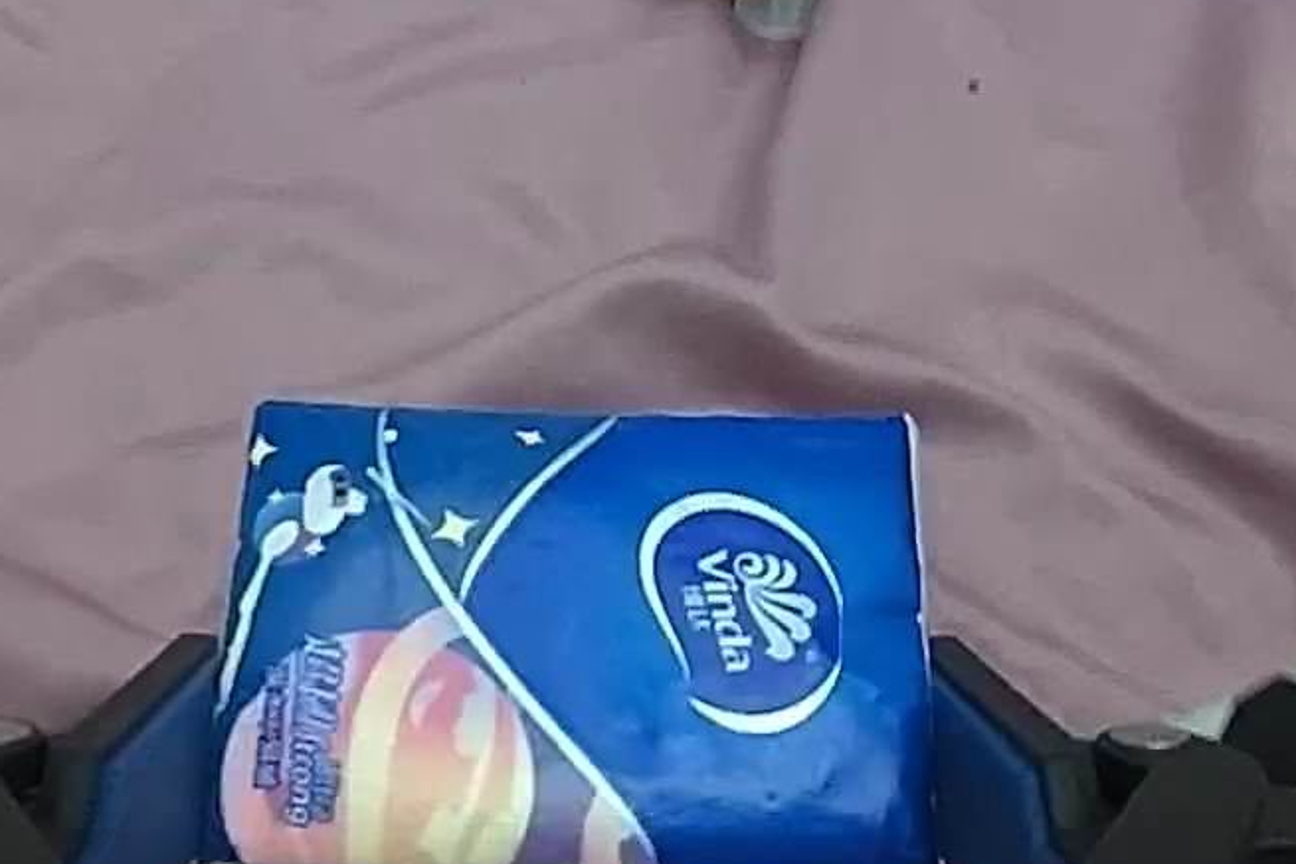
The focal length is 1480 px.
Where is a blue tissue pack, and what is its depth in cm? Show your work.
Location: (616, 667)
Opposite edges: (224, 655), (926, 671)
Apparent size = sqrt((926 - 224)**2 + (671 - 655)**2) = 702 px
Real size ~ 6.6 cm
Depth = focal length * real size / apparent size = 1480 * 6.6 / 702 = 13.9 cm
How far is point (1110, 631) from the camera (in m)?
0.241
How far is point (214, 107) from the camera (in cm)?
28.5
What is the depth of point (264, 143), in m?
0.282
